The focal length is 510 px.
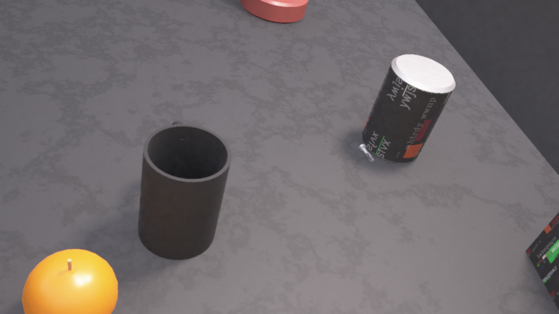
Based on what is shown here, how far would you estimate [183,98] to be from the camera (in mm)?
608

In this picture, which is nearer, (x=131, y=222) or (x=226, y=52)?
(x=131, y=222)

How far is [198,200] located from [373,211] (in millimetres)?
217

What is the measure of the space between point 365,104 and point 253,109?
164mm

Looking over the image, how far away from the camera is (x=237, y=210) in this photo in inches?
19.41

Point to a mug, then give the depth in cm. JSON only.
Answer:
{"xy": [181, 202], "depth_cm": 38.8}

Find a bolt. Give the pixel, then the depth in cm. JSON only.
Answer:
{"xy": [365, 152], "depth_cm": 59.9}

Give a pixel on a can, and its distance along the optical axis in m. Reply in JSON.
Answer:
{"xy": [407, 108], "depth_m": 0.553}

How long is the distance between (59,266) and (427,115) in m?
0.395

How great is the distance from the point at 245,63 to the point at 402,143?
25.0 centimetres

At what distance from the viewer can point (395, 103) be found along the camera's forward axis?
55.8cm

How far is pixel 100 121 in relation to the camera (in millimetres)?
544

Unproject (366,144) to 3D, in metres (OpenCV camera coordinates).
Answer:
(0.104, -0.015, 0.610)

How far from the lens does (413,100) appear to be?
545 millimetres

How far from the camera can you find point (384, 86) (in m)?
0.571

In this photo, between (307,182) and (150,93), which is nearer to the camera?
(307,182)

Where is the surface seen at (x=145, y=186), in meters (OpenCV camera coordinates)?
(-0.105, 0.023, 0.398)

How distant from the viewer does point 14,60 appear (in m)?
0.590

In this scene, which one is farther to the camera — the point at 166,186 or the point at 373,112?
the point at 373,112

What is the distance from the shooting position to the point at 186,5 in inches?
31.15
